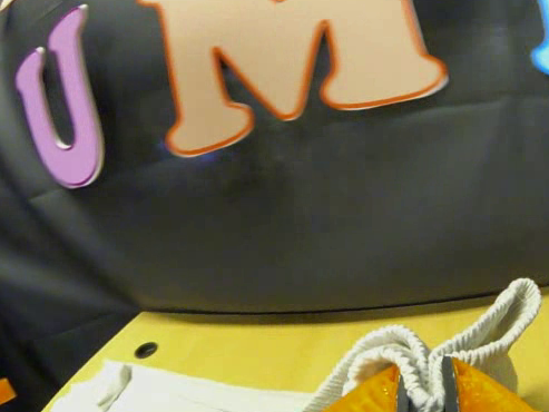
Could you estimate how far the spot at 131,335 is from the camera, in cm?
68 centimetres

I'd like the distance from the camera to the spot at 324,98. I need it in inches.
16 inches

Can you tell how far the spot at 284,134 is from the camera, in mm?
438 millimetres

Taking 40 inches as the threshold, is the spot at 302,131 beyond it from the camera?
no

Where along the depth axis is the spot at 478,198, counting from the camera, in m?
0.39 metres

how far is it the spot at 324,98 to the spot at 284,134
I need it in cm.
7 centimetres

